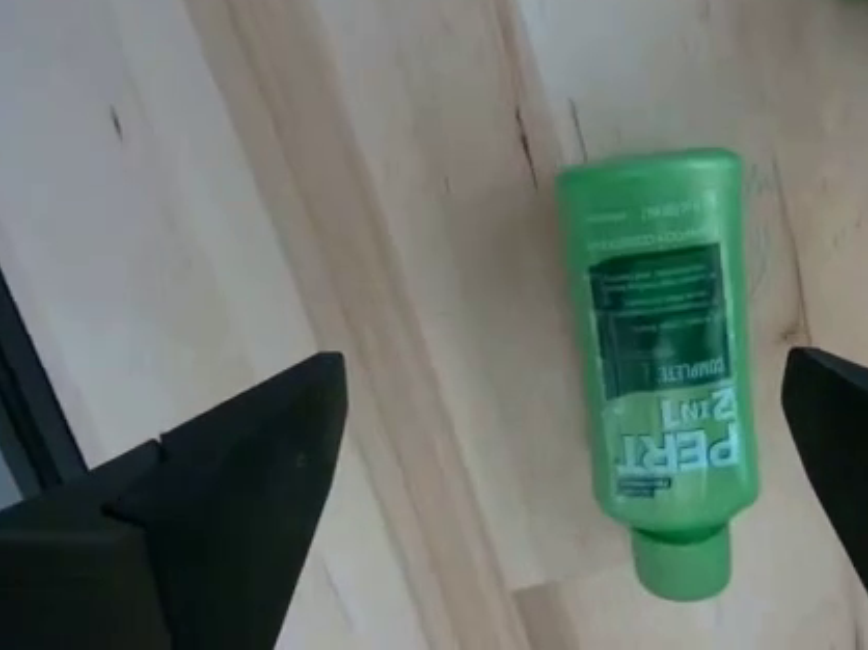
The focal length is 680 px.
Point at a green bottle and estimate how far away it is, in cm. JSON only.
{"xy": [663, 364], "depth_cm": 13.4}
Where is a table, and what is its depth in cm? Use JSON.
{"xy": [376, 214], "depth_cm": 15.9}
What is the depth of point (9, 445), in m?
0.173
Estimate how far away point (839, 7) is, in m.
0.146
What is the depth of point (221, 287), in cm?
16.3
